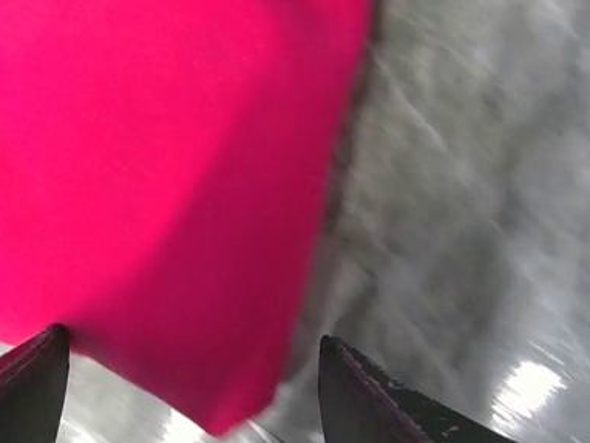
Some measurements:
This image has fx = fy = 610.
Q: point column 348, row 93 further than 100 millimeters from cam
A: Yes.
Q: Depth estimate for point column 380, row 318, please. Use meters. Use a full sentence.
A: From the viewpoint of this photo, point column 380, row 318 is 0.150 meters away.
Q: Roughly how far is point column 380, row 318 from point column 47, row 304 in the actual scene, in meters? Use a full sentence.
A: A straight line from point column 380, row 318 to point column 47, row 304 would be 0.089 meters long.
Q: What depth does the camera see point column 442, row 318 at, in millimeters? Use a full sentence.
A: From the lens, point column 442, row 318 is about 148 millimeters away.
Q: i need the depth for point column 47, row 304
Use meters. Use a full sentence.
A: Point column 47, row 304 appears at a camera distance of 0.158 meters.
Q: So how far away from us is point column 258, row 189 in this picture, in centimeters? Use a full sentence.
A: Point column 258, row 189 sits 14.8 centimeters from the camera.
